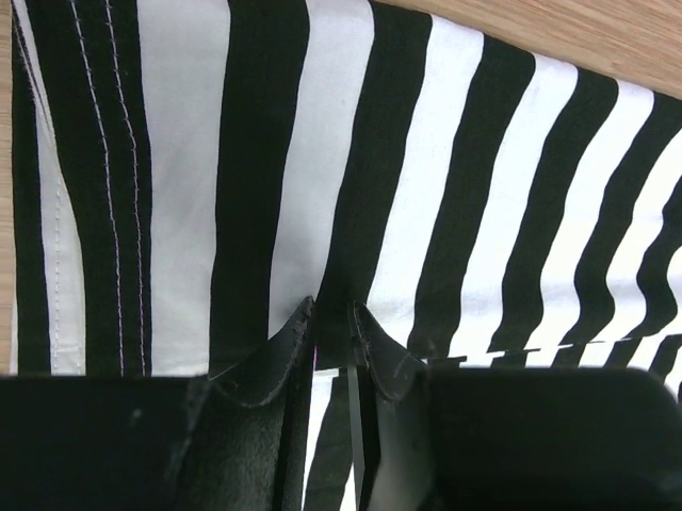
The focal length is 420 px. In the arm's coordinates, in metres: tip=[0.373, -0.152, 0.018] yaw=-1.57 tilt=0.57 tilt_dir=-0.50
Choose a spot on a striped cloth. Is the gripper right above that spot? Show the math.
Striped cloth: pixel (236, 159)
Spot straight below the gripper: (331, 307)
Error right in the image ≈ -0.029 m
Error up in the image ≈ 0.054 m
Image right, in the arm's axes = (cos(yaw), sin(yaw)) = (cos(-1.57), sin(-1.57)) = (0.001, -1.000)
Image up, in the arm's axes = (-sin(yaw), cos(yaw)) = (1.000, 0.001)
Move = error right × image right + error up × image up = -0.029 × (0.001, -1.000) + 0.054 × (1.000, 0.001) = (0.054, 0.029) m
New position = tip + move = (0.373, -0.152) + (0.054, 0.029) = (0.427, -0.123) m
Length of the move = √(0.054² + 0.029²) = 0.061 m
Lined up (within 0.02 m)? 0.061 ≥ 0.02, so no
